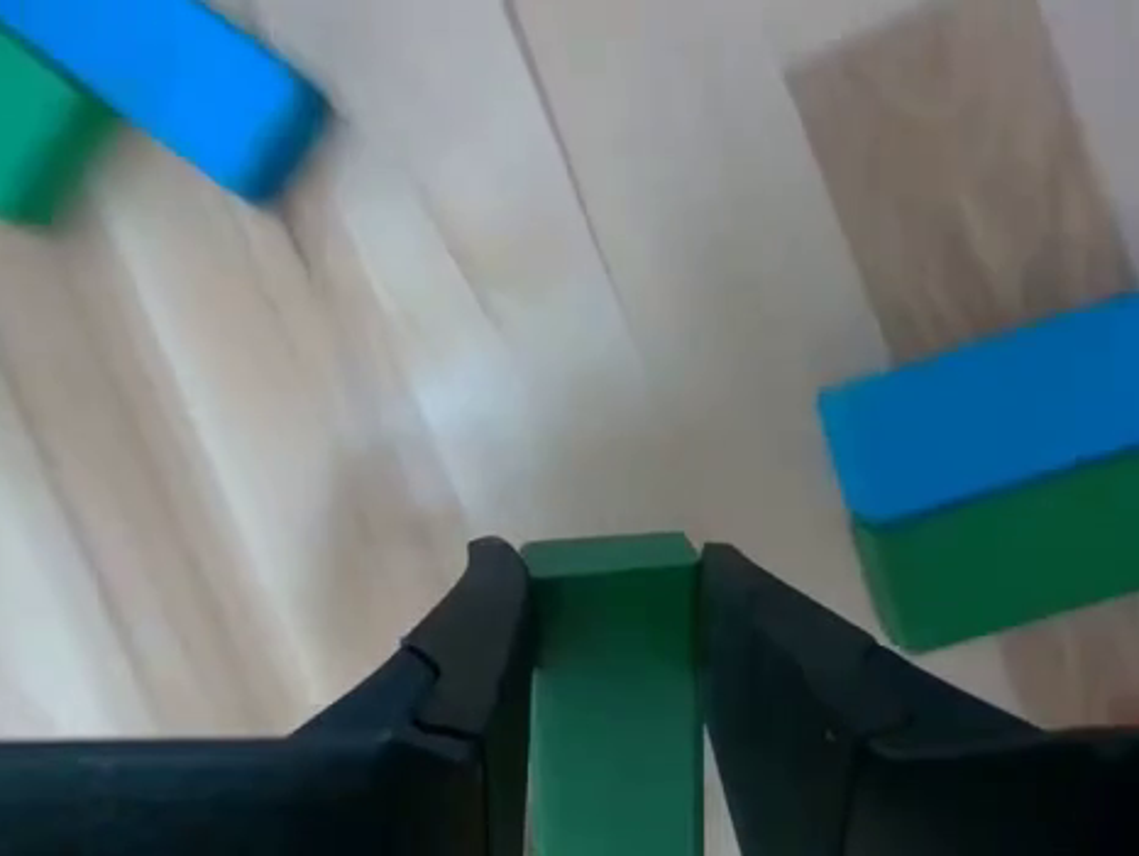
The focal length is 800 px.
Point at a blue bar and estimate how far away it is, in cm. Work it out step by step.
Pixel: (1123, 375)
Edges: (1044, 322), (1087, 460)
Apparent size = √((1087 - 1044)² + (460 - 322)²) = 145 px
Physical size ≈ 2.5 cm
Depth = focal length · physical size / apparent size = 800 · 2.5 / 145 = 13.8 cm
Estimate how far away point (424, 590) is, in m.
0.160
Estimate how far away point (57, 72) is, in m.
0.142
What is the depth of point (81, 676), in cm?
16.6
